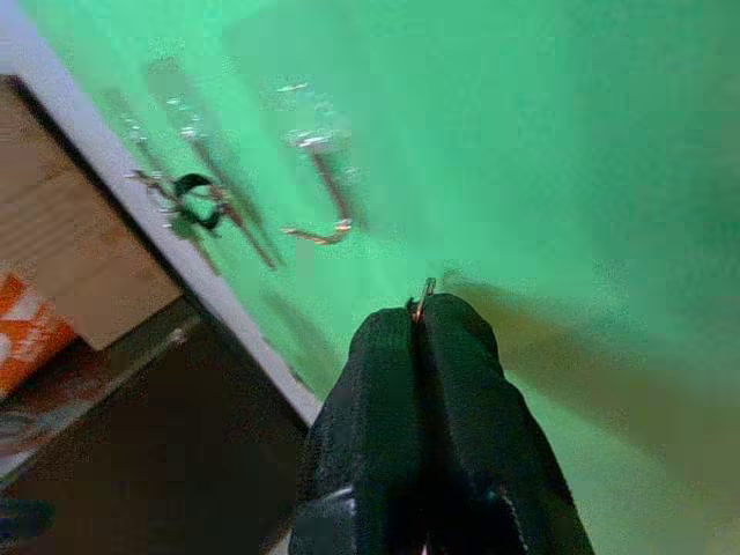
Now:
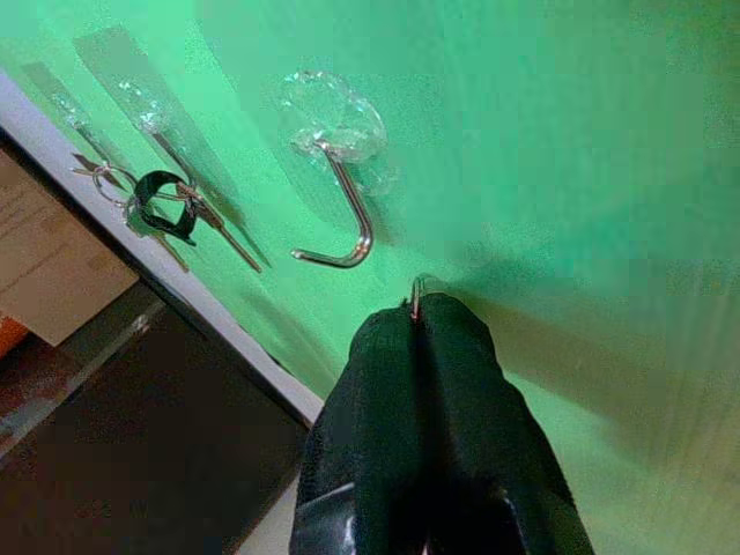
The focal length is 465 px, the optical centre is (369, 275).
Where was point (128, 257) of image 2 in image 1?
[173, 272]
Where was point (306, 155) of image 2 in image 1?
[297, 152]
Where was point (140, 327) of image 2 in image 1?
[176, 339]
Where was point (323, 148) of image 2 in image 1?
[307, 145]
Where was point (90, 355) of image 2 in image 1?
[128, 361]
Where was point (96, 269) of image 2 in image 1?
[143, 282]
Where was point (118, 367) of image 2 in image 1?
[152, 375]
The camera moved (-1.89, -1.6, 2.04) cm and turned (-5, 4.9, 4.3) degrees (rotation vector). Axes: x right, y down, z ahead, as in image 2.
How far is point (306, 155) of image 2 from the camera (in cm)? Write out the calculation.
Match in image 1: (297, 152)
Lens distortion: small
Corrected for the turn = (297, 152) rotated by (5, -4.9, -4.3) degrees = (242, 112)
Disparity in x = 242 - 306 = -64 px
Pixels from centre = 242 - 369 = -127 px
Depth = (focal length * move right - pixels from centre * move ahead) / disparity = (465 * (-1.89) - (-127) * 2.04) / (-64) = (-878.85 - (-259.08)) / (-64) = -619.77 / (-64) = 9.7 cm
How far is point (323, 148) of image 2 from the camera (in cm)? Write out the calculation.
Match in image 1: (307, 145)
Lens distortion: small
Corrected for the turn = (307, 145) rotated by (5, -4.9, -4.3) degrees = (252, 104)
Disparity in x = 252 - 323 = -71 px
Pixels from centre = 252 - 369 = -117 px
Depth = (focal length * move right - pixels from centre * move ahead) / disparity = (465 * (-1.89) - (-117) * 2.04) / (-71) = (-878.85 - (-238.68)) / (-71) = -640.17 / (-71) = 9.0 cm
